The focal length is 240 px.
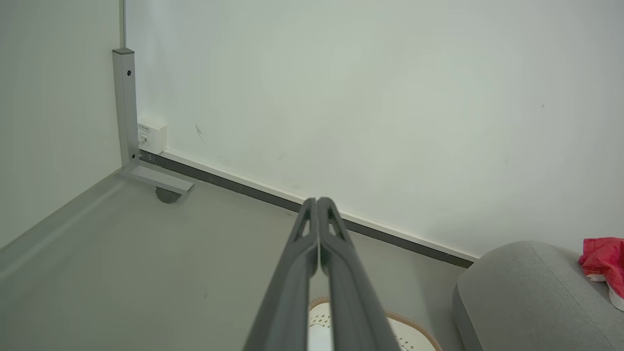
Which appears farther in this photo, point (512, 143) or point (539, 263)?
point (512, 143)

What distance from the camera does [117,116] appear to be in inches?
21.88

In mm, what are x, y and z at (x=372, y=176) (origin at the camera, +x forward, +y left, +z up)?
(758, -190, 31)

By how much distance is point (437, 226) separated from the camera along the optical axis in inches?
33.03

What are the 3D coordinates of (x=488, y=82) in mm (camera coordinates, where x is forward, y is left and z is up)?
(583, -444, 262)

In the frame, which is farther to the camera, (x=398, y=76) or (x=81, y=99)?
(x=398, y=76)

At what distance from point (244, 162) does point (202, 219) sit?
21.8 cm

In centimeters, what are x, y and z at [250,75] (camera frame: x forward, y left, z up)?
(63.2, 16.8, 29.7)

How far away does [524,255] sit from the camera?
53.6 cm

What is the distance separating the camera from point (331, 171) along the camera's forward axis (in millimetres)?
763

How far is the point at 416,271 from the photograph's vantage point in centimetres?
82.1

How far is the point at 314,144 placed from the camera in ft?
2.359

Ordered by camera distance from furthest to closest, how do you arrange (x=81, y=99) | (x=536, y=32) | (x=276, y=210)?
(x=276, y=210), (x=536, y=32), (x=81, y=99)

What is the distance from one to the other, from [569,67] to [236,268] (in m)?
0.967

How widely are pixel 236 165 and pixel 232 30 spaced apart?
0.385 metres

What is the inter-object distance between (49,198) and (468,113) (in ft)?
3.243

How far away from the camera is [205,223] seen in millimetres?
687

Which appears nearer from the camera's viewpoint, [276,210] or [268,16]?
[268,16]

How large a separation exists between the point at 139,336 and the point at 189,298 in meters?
0.106

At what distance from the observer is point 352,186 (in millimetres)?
786

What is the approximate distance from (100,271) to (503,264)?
0.923 m

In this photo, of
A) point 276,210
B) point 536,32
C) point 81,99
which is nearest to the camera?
point 81,99

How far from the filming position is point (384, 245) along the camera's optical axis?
88.0cm
